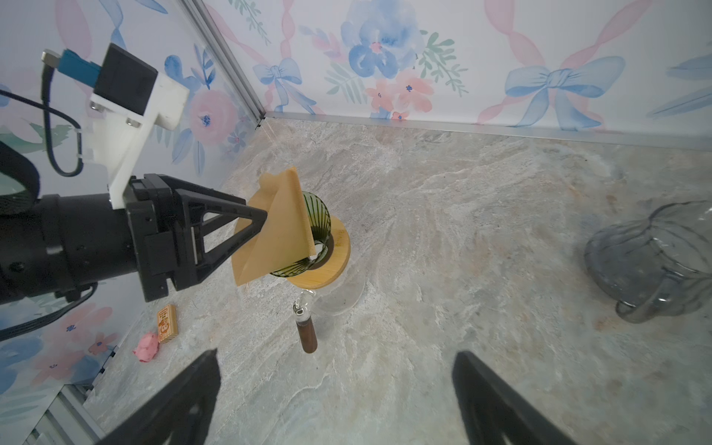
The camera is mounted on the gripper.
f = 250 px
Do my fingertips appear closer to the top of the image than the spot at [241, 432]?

yep

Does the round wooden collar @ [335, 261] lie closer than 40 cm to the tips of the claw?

yep

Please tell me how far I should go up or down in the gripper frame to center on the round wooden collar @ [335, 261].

down by 9.6 cm

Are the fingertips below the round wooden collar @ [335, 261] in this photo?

yep

